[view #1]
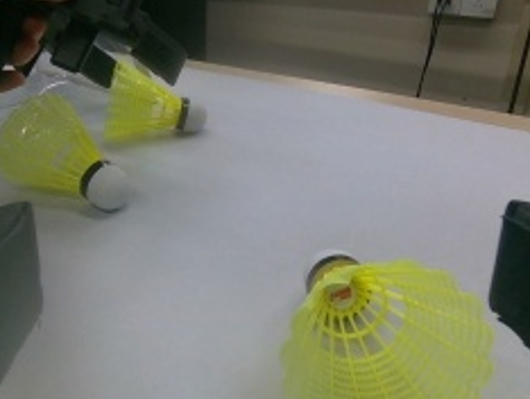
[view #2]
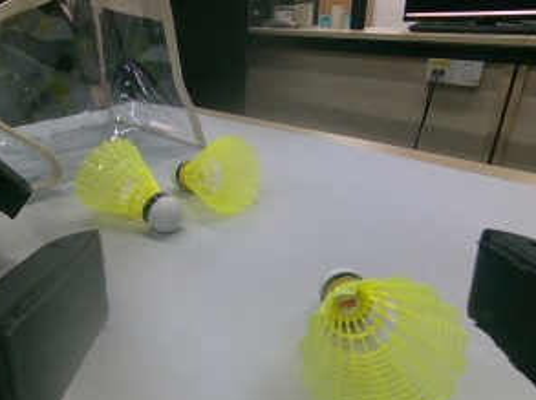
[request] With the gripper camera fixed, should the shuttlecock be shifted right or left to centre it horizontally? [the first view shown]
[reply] right
